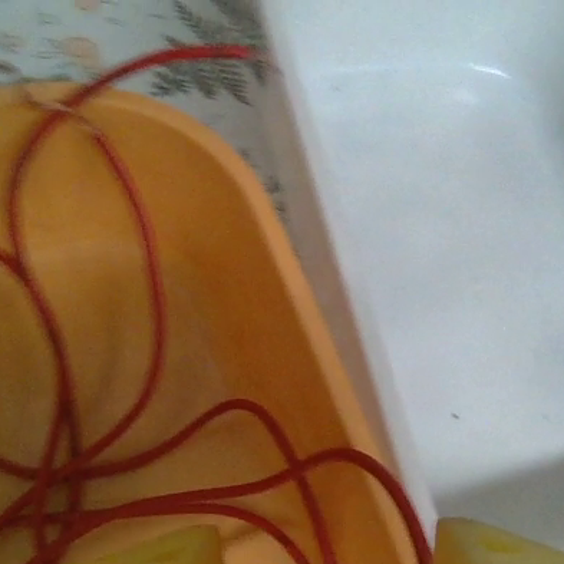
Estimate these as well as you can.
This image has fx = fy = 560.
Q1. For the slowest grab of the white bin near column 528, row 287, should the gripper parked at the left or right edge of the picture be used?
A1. Left.

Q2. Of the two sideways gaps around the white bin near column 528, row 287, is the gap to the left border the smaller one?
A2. No.

